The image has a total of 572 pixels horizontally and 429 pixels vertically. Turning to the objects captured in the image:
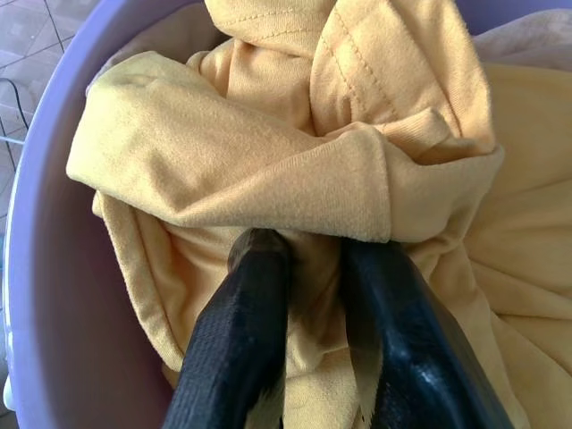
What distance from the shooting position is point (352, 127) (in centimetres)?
8.8

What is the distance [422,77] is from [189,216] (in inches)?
2.57

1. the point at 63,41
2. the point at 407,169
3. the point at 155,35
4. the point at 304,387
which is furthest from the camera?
the point at 63,41

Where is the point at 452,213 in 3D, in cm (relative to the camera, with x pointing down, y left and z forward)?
(0.0, -3.7, 8.1)

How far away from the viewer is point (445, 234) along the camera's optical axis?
85 mm

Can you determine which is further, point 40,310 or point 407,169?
point 40,310

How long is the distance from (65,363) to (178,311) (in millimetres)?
36

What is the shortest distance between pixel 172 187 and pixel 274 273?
0.102 ft

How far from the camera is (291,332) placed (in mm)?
86

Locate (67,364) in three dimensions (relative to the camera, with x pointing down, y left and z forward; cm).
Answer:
(4.6, 6.5, 10.8)

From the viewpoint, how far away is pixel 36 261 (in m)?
0.10

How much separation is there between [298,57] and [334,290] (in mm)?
65

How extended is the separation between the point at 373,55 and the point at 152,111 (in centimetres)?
5.5

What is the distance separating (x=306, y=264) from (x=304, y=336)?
2.0 centimetres

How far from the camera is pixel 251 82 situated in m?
0.10

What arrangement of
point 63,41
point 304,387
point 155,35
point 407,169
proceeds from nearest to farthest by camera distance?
point 407,169
point 304,387
point 155,35
point 63,41

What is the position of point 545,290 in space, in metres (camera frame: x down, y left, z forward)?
(0.026, -0.084, 0.117)

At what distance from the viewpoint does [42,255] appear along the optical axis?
0.344 feet

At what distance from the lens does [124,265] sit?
10.3 centimetres

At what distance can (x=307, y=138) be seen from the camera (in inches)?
3.19

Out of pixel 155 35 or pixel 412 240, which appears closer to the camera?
pixel 412 240

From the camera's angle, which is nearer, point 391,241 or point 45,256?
point 391,241

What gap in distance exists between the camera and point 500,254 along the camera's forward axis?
0.392 feet
